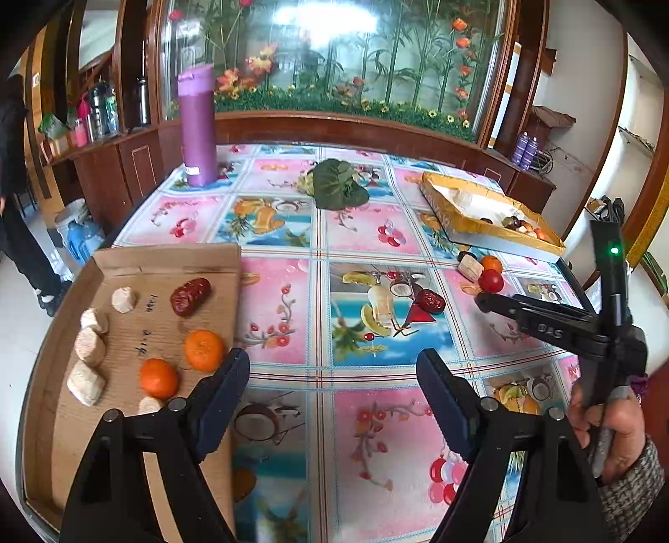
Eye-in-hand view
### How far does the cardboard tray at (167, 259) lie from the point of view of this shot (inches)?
about 9.1 in

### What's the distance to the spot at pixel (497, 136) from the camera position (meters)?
about 1.200 m

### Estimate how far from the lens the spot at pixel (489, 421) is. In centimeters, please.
about 6.2 cm

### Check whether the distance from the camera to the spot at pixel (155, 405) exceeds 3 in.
yes

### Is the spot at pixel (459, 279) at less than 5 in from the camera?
no

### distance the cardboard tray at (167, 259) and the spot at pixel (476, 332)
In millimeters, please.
about 340 mm

